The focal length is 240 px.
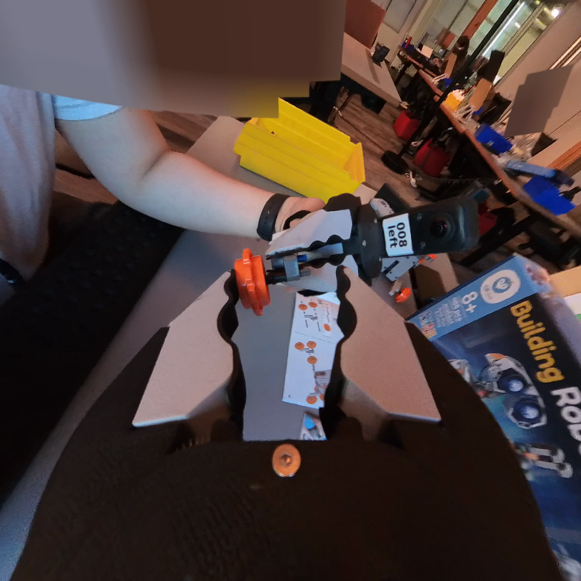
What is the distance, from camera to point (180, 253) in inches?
14.92

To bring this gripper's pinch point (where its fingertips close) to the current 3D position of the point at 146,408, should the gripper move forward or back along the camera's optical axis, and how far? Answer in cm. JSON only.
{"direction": "back", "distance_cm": 8.9}

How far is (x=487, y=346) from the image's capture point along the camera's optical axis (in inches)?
11.66

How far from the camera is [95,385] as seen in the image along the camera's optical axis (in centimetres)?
25.4

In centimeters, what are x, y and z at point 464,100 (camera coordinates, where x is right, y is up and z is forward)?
(209.4, 229.1, 293.7)

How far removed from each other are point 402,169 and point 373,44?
4.128 ft

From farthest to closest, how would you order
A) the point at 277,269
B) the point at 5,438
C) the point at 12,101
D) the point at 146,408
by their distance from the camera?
the point at 12,101 > the point at 5,438 > the point at 277,269 > the point at 146,408

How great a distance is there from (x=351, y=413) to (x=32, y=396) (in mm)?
292

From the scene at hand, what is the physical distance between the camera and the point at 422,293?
579 millimetres

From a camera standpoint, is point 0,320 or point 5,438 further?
point 0,320

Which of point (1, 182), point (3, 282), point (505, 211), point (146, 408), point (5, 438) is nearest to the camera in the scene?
point (146, 408)

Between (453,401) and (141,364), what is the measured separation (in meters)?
0.091

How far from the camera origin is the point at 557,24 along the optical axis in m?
4.487

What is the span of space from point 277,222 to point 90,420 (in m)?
0.282

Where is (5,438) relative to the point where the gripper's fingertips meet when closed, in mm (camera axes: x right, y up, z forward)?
(-230, -133, 44)

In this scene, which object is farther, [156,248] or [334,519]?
[156,248]

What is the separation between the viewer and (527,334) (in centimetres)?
26.3

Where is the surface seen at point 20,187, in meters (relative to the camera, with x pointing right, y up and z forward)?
(-0.291, 0.111, 0.263)

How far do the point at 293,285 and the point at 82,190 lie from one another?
1.520m

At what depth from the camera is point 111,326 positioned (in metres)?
0.277

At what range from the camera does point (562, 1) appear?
4.345 metres

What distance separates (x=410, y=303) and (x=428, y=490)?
1.811ft

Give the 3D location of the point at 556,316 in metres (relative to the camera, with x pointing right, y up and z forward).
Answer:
(0.276, -0.027, 0.253)

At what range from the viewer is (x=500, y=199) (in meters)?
1.925

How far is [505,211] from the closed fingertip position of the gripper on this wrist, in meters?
3.411

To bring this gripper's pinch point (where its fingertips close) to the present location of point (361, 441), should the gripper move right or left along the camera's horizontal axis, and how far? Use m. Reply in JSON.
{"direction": "right", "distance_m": 0.017}

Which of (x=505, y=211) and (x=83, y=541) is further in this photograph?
(x=505, y=211)
